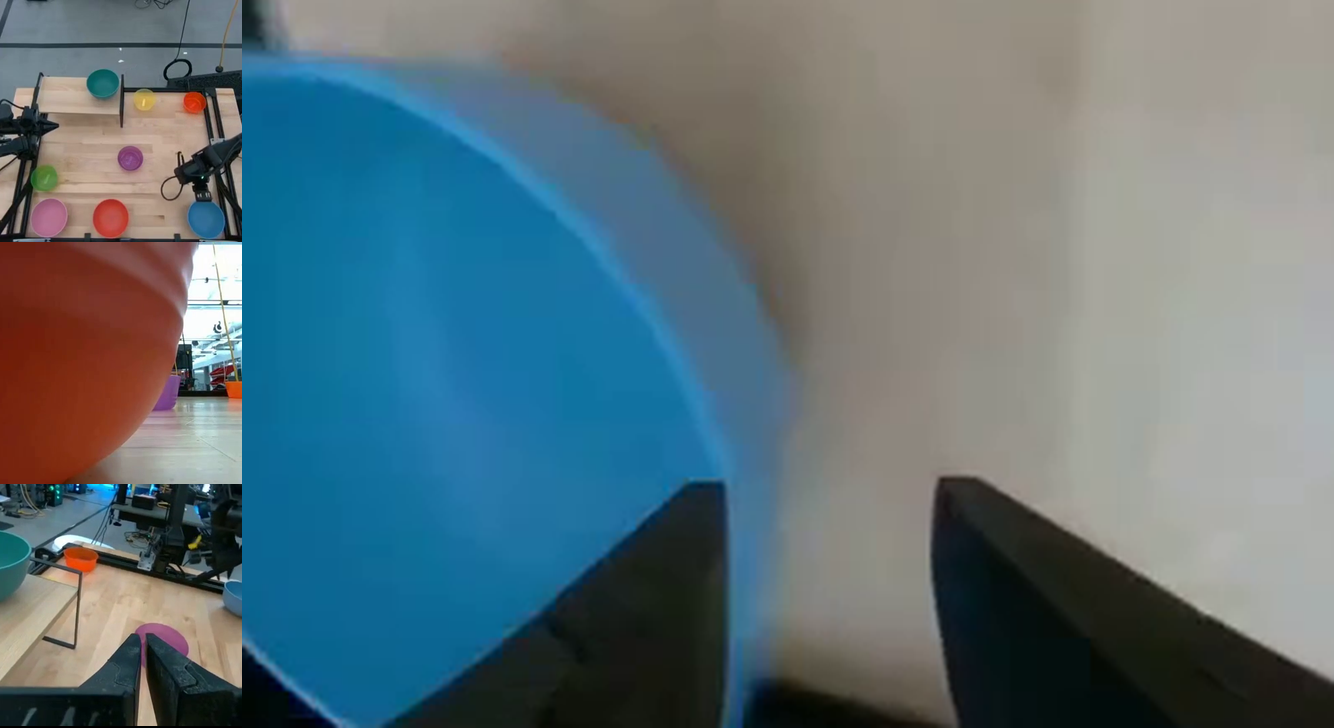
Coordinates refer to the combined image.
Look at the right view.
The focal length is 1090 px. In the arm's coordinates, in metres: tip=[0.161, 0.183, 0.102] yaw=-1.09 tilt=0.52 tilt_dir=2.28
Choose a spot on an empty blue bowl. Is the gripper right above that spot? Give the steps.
Empty blue bowl: pixel (400, 365)
Going straight down, the gripper lands at: (1082, 196)
Error right in the image ≈ -0.152 m
Error up in the image ≈ -0.064 m
Image right, in the arm's axes = (cos(yaw), sin(yaw)) = (cos(-1.09), sin(-1.09)) = (0.462, -0.887)
Image up, in the arm's axes = (-sin(yaw), cos(yaw)) = (0.887, 0.462)
Move = error right × image right + error up × image up = -0.152 × (0.462, -0.887) + (-0.064) × (0.887, 0.462) = (-0.127, 0.105) m
Target = tip + move = (0.161, 0.183) + (-0.127, 0.105) = (0.034, 0.288) m
Length of the move = √((-0.127)² + 0.105²) = 0.165 m
Lined up (within 0.02 m)? 0.165 ≥ 0.02, so no
